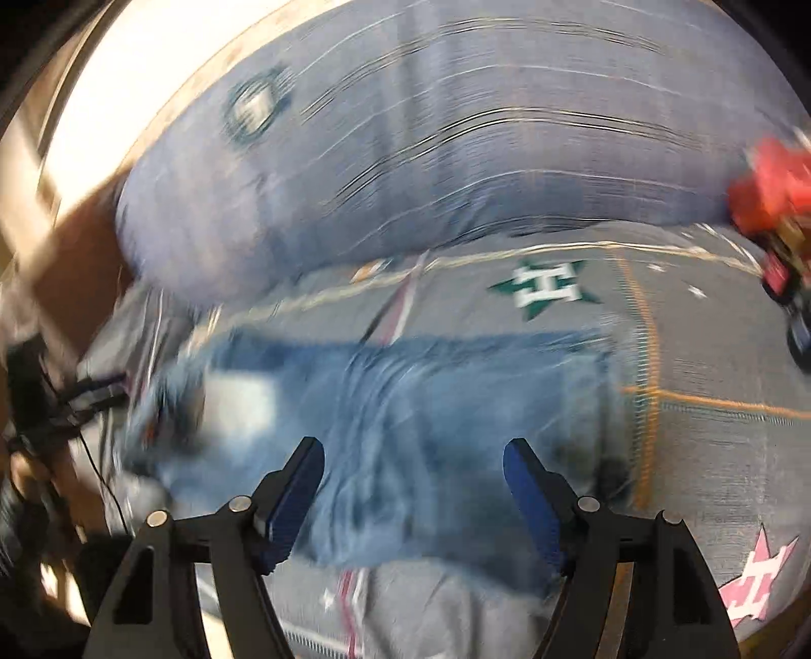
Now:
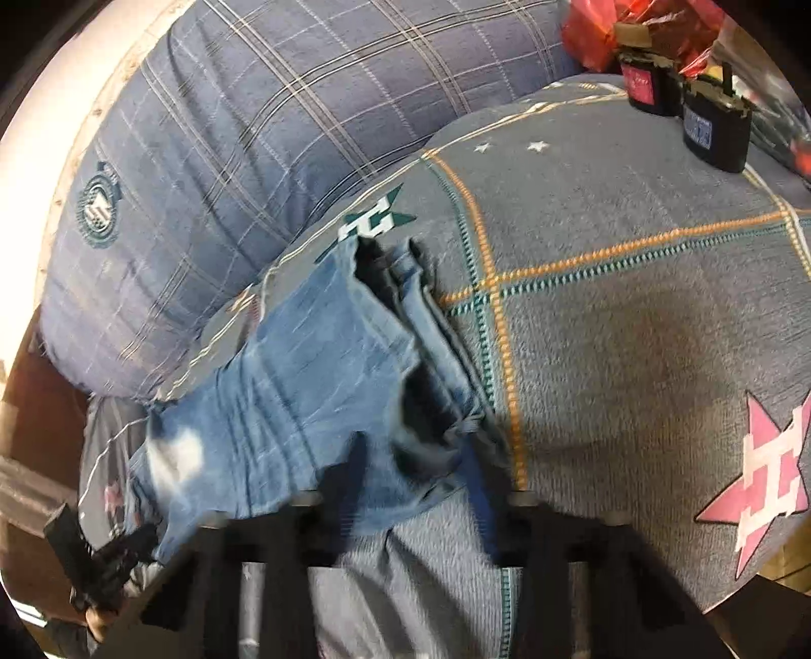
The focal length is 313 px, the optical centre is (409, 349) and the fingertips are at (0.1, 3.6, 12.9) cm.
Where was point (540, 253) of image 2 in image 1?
[685, 384]
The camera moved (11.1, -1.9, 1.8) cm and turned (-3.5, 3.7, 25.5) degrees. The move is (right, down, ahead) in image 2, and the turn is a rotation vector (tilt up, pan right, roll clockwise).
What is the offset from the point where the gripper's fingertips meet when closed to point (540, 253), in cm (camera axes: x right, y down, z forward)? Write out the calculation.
Match in image 1: (685, 384)
Lens distortion: too large to triangulate
Estimated depth ~ 15.7 cm
Right of the camera ~ 7.2 cm
Down from the camera ~ -5.3 cm
From the fingertips = (right, down, depth) - fingertips = (7.2, -5.3, 15.7) - (0.1, 3.6, 12.9) = (7.1, -8.9, 2.8) cm
Is that point where the fingertips would close? no
